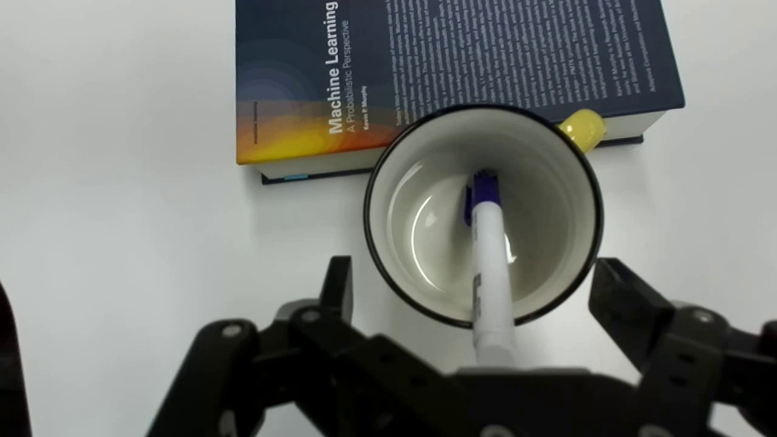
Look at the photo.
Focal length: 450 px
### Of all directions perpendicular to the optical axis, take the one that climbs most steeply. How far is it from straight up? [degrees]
76

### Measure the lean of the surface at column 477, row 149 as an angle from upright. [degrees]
12

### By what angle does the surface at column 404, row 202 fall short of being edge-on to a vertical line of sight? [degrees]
14

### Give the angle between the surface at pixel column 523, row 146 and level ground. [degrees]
71

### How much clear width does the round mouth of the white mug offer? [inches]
3.4

